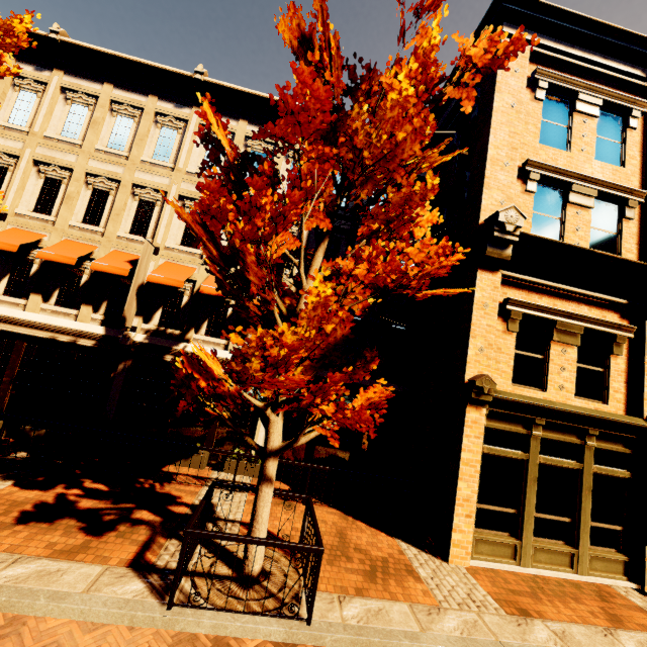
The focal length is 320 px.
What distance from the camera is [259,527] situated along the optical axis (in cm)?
546

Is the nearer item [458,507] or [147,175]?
[458,507]

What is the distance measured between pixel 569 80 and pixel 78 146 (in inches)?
641

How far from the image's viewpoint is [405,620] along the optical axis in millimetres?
5137

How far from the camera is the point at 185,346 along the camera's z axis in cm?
1092

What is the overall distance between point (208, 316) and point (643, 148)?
14800 mm

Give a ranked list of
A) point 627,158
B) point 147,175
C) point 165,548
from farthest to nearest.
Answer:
point 147,175 → point 627,158 → point 165,548

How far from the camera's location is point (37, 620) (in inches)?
160

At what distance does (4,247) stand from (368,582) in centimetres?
1335

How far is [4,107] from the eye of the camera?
11.6m

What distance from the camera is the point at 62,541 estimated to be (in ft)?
18.0

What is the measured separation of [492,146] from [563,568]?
10799mm

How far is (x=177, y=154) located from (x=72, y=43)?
494 cm

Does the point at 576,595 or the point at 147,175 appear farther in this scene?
the point at 147,175

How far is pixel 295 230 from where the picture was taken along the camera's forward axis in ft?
40.3

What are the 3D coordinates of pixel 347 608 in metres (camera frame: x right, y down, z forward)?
(0.38, 4.54, 5.16)

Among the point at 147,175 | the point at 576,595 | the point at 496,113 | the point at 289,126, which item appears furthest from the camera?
the point at 147,175

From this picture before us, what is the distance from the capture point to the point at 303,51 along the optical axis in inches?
243

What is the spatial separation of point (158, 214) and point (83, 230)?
8.34 ft

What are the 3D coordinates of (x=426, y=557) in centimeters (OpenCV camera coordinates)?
(231, 526, 727)

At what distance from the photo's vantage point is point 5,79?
11531mm

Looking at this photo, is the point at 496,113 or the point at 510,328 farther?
the point at 496,113

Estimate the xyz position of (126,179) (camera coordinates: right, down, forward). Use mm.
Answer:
(-7052, -5166, 11602)
